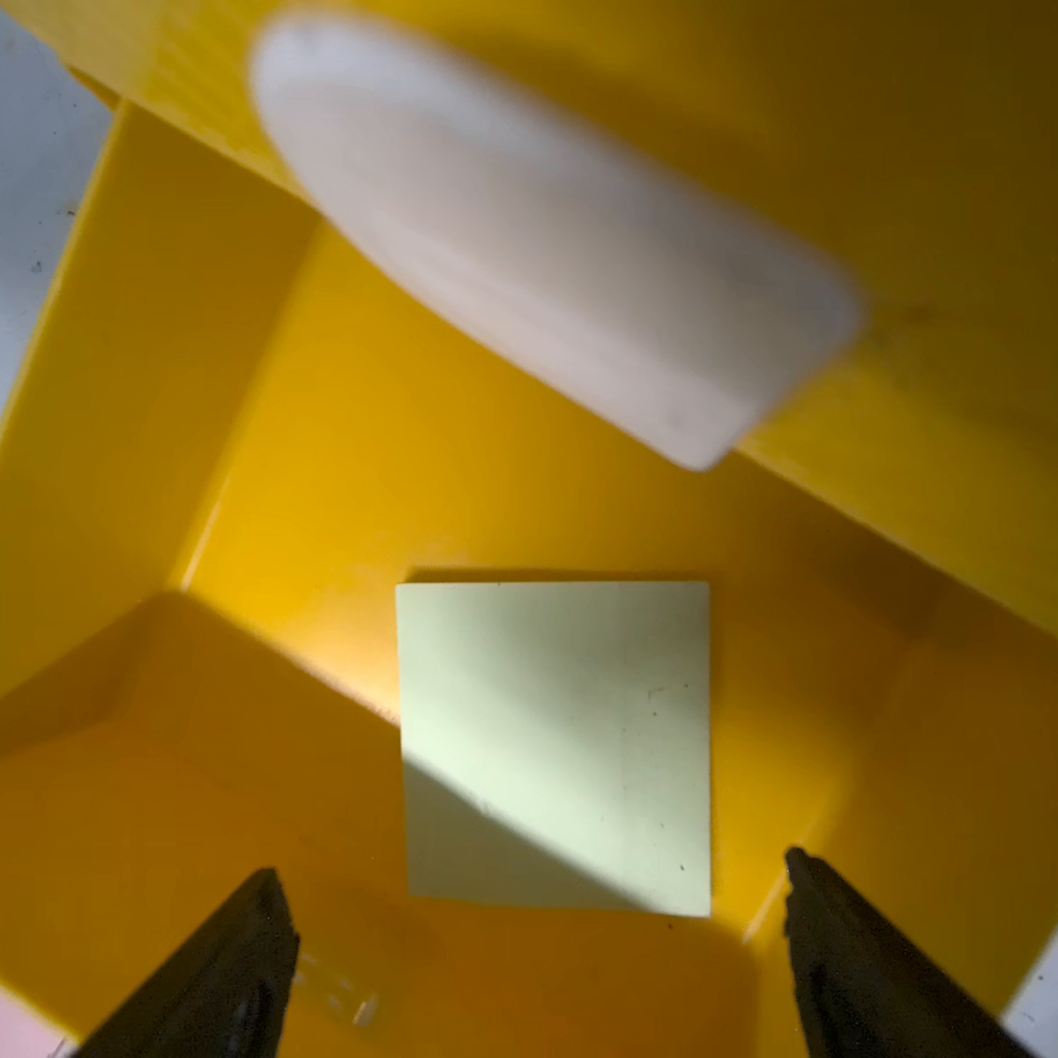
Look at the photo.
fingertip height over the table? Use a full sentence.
The tool tip's height over the table is 135 millimetres.
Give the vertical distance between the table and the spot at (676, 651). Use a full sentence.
Measured up from the table, the spot at (676, 651) is at 87 millimetres.
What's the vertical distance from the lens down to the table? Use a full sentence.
The camera is 230 millimetres above the table.
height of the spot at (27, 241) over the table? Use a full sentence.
The spot at (27, 241) is 0 millimetres above the table.
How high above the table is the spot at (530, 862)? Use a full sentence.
Relative to the table, the height of the spot at (530, 862) is 81 millimetres.
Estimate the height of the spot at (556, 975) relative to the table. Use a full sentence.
Measured up from the table, the spot at (556, 975) is at 79 millimetres.
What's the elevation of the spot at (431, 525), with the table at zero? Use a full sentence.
Measured up from the table, the spot at (431, 525) is at 86 millimetres.
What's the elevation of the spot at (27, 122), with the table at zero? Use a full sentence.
Measured up from the table, the spot at (27, 122) is at 0 millimetres.
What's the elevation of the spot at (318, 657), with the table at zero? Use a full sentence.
Relative to the table, the height of the spot at (318, 657) is 81 millimetres.
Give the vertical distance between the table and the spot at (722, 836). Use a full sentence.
Relative to the table, the height of the spot at (722, 836) is 81 millimetres.
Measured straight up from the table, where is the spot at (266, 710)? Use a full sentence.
Relative to the table, the height of the spot at (266, 710) is 79 millimetres.
